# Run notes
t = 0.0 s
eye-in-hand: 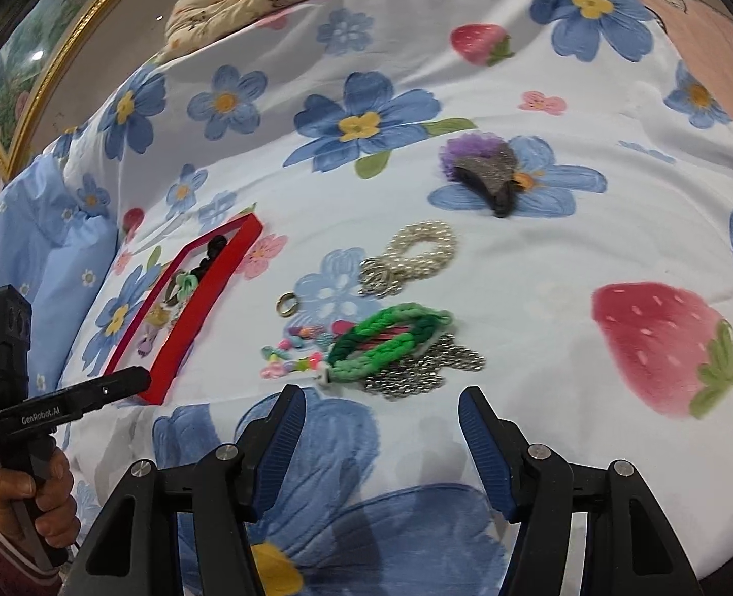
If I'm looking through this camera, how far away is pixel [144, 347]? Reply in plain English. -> Its depth is about 14.0 inches.
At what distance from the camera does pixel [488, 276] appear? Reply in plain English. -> 8.3 inches or so.
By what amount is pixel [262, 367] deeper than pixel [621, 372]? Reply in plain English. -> Roughly 4.6 inches farther from the camera.
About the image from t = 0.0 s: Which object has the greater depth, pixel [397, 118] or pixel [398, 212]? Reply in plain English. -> Pixel [397, 118] sits farther back.
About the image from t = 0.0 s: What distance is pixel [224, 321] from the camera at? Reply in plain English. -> It's 12.2 inches away.
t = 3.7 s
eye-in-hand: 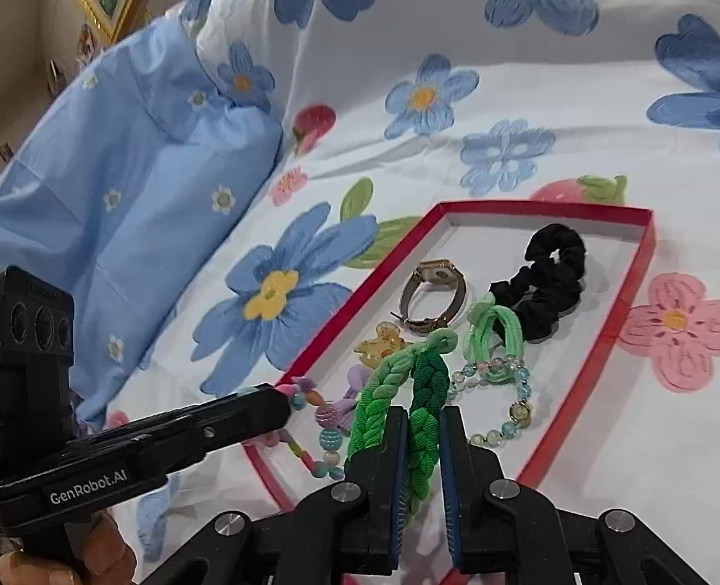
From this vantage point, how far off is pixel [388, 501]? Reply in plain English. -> 3.0 inches from the camera.
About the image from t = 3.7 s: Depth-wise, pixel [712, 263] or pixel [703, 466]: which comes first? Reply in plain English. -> Pixel [703, 466], it seems.
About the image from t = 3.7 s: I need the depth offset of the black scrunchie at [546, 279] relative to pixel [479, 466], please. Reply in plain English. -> Roughly 5.5 inches farther from the camera.
